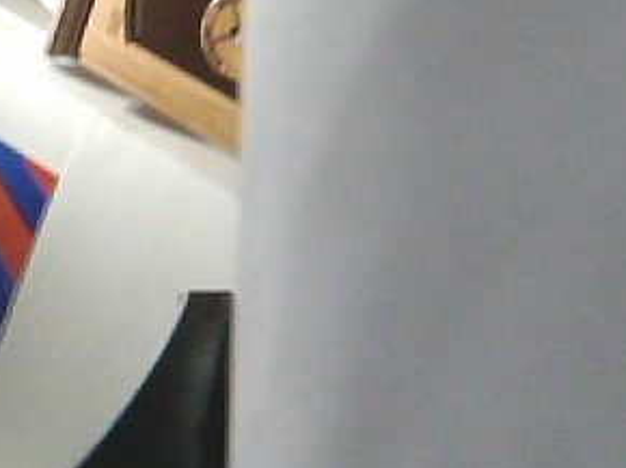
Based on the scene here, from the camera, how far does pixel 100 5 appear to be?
168.2 centimetres

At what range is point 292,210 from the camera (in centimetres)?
7.1

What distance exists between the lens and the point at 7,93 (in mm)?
1820

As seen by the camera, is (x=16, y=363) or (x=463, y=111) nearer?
(x=463, y=111)

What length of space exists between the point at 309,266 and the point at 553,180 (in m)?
0.02

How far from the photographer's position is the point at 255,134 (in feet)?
0.24

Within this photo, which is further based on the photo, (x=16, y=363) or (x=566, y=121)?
(x=16, y=363)

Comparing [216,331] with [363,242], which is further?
[216,331]

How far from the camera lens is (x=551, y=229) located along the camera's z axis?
6.2 centimetres

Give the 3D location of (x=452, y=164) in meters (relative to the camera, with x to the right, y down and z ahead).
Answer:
(0.008, -0.004, 0.063)

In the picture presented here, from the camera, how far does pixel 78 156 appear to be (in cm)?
181.2

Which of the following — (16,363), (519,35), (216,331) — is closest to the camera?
(519,35)

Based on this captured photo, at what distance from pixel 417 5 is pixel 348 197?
0.51 inches

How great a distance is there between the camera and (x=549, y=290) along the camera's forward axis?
62 millimetres

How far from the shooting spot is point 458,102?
0.06 m

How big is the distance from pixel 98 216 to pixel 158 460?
1.79 meters

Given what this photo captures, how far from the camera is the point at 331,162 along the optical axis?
6.8cm

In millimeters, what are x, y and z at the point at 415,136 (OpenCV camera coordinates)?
(6, -6, 64)

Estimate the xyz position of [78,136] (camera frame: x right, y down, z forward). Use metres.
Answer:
(-0.399, -0.164, 1.797)

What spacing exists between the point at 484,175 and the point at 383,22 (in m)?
0.01

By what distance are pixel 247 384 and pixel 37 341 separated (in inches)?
79.20

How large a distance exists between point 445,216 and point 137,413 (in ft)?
0.13

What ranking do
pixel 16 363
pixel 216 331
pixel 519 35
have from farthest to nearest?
1. pixel 16 363
2. pixel 216 331
3. pixel 519 35
